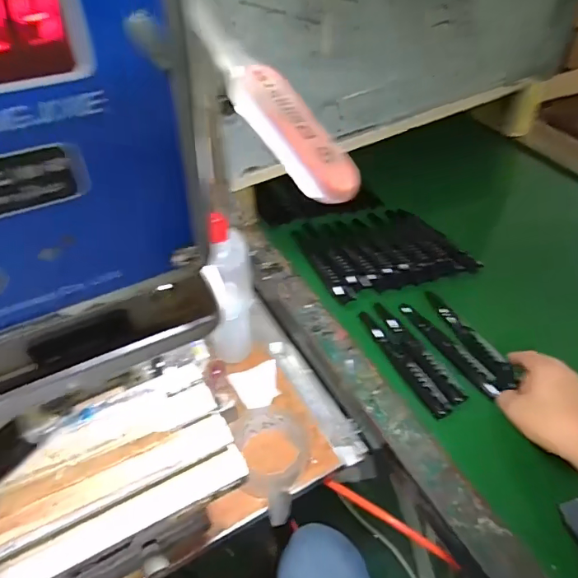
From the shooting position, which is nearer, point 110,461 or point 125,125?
point 125,125

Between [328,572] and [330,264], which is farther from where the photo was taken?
[330,264]

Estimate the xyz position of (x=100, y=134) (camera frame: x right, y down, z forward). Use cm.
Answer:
(-5.0, -4.1, 12.2)

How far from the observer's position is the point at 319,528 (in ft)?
2.148

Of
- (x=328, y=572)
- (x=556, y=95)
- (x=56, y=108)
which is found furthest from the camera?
(x=556, y=95)

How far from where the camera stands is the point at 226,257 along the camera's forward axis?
0.669 metres

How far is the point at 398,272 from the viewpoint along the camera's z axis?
71.2 cm

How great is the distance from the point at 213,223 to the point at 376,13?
0.384m

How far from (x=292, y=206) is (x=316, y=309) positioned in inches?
10.65

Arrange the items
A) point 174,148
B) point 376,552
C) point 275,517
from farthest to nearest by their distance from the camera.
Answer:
point 376,552 → point 275,517 → point 174,148

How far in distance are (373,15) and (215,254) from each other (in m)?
0.413

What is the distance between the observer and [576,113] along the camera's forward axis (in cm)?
161.4

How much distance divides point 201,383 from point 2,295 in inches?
12.08

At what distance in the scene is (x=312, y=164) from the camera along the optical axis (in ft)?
0.656

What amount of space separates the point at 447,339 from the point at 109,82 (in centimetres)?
58.5

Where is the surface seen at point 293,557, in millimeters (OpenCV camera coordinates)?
(6, 352, 609)

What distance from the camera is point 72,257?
14.4cm

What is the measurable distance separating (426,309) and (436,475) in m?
0.240

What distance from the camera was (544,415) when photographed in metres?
0.489

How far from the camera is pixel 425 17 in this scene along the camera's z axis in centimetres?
72.2

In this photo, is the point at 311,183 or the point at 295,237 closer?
the point at 311,183

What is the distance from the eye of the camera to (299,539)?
625mm

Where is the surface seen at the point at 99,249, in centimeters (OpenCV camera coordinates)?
(-6.0, -1.2, 14.8)
